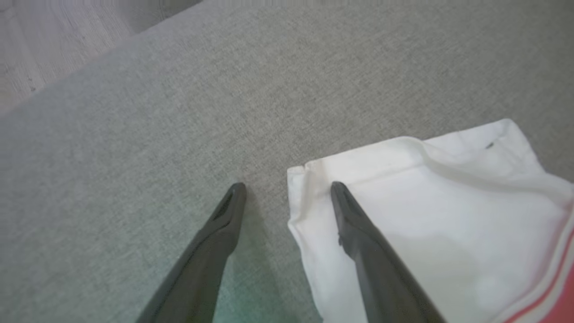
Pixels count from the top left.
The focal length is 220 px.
> What depth does the camera see point 71,173 at?
Looks like 0.105 m.
> I want to know how far point 300,198 is from the camera.
I'd say 0.099 m.
> Compute the depth of point 520,298 in camera coordinates.
0.082 m.
> Camera-to-point 424,69 range?
It's 0.123 m away.
> What's the spatial distance between point 53,198 and point 465,127?
~0.215 m
